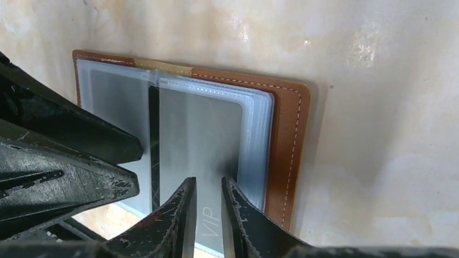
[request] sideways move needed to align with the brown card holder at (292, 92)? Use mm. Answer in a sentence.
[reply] The arm's lateral step to align the jaws with the brown card holder at (292, 92) is 34 mm to the right.
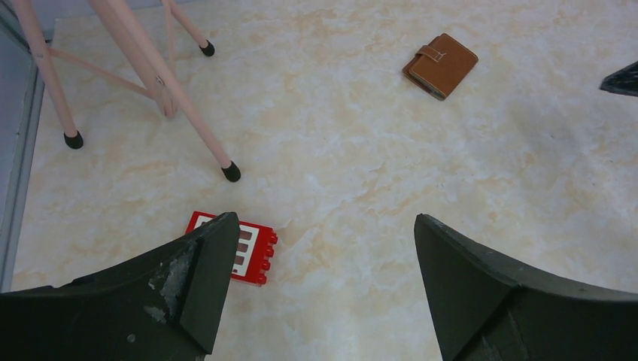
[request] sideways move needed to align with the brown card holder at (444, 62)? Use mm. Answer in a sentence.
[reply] The arm's lateral step to align the jaws with the brown card holder at (444, 62) is 185 mm to the right.
